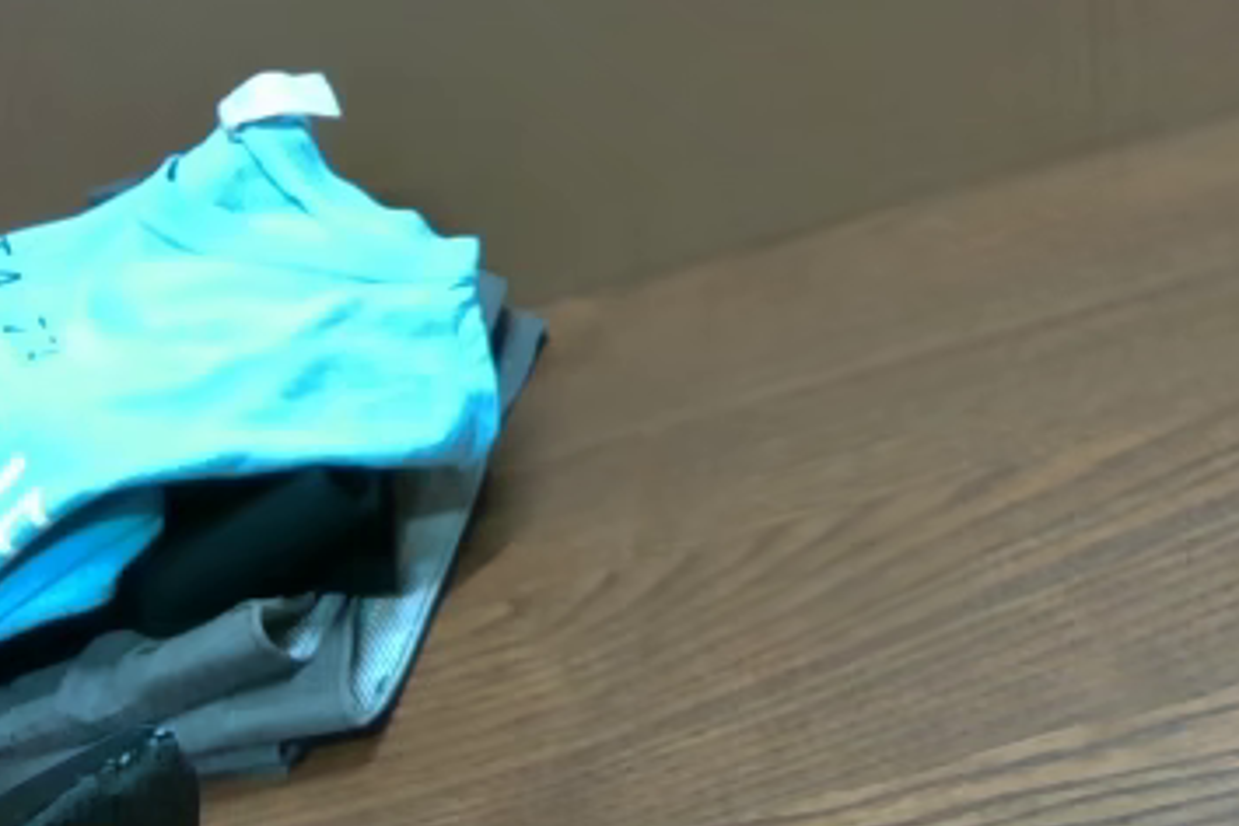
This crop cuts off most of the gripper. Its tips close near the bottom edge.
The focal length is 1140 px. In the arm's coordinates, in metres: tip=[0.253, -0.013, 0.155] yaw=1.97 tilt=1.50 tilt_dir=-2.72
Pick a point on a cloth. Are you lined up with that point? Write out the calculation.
Cloth: at (222, 330)
Spot straight below the gripper: below the picture
Error right in the picture ≈ -0.198 m
Error up in the picture ≈ 0.278 m
Picture right, in the arm's axes = (cos(yaw), sin(yaw)) = (cos(1.97), sin(1.97)) = (-0.389, 0.921)
Picture up, in the arm's axes = (-sin(yaw), cos(yaw)) = (-0.921, -0.389)
Move = error right × picture right + error up × picture up = -0.198 × (-0.389, 0.921) + 0.278 × (-0.921, -0.389) = (-0.179, -0.291) m
Target = tip + move = (0.253, -0.013) + (-0.179, -0.291) = (0.074, -0.304) m
Length of the move = √((-0.179)² + (-0.291)²) = 0.342 m
Lined up (within 0.02 m)? 0.342 ≥ 0.02, so no
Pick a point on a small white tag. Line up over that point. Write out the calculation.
Small white tag: at (274, 92)
Spot straight below the gripper: below the picture
Error right in the picture ≈ -0.197 m
Error up in the picture ≈ 0.389 m
Picture right, in the arm's axes = (cos(yaw), sin(yaw)) = (cos(1.97), sin(1.97)) = (-0.389, 0.921)
Picture up, in the arm's axes = (-sin(yaw), cos(yaw)) = (-0.921, -0.389)
Move = error right × picture right + error up × picture up = -0.197 × (-0.389, 0.921) + 0.389 × (-0.921, -0.389) = (-0.282, -0.333) m
Target = tip + move = (0.253, -0.013) + (-0.282, -0.333) = (-0.029, -0.346) m
Length of the move = √((-0.282)² + (-0.333)²) = 0.436 m
Lined up before the move (within 0.02 m)? 0.436 ≥ 0.02, so no
